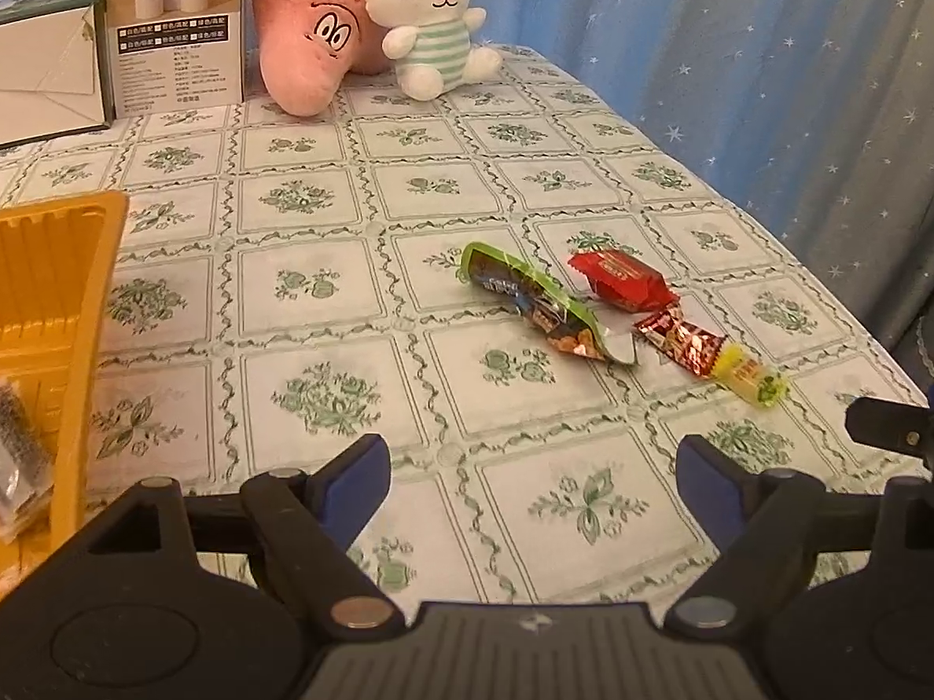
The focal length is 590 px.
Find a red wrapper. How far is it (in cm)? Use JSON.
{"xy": [630, 285], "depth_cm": 32.6}
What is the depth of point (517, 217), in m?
0.414
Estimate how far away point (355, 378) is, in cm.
28.1
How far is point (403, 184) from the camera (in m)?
0.415
